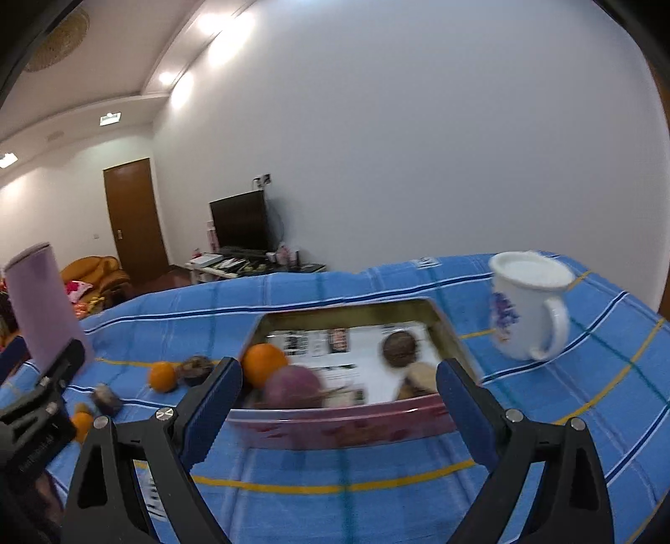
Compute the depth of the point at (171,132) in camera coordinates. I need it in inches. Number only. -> 95.4
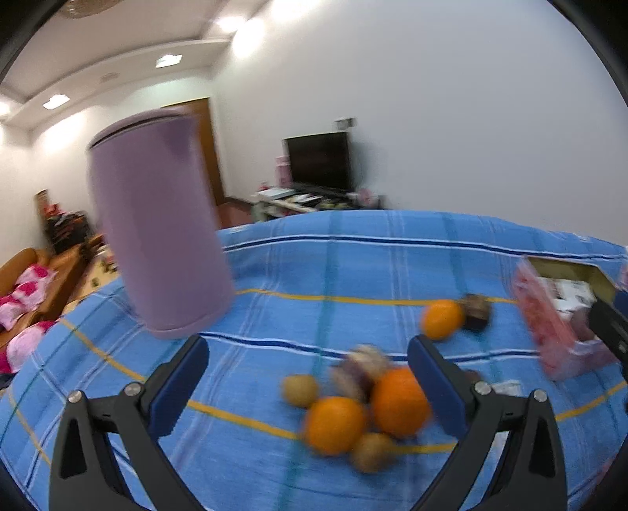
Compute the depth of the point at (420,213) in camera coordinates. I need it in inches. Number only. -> 11.8
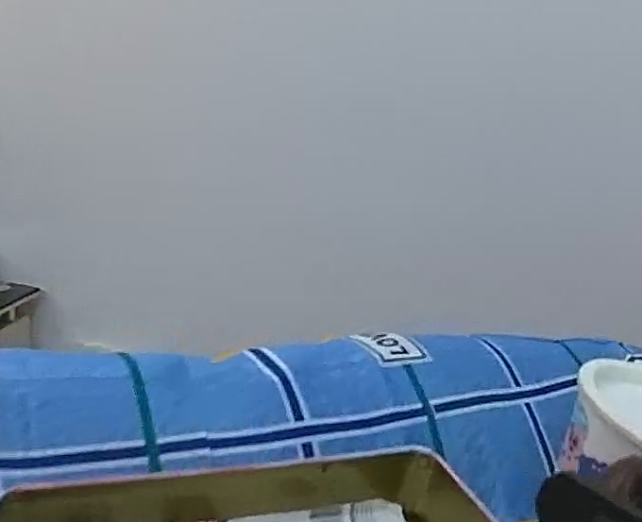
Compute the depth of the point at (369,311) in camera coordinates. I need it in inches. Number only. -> 49.9
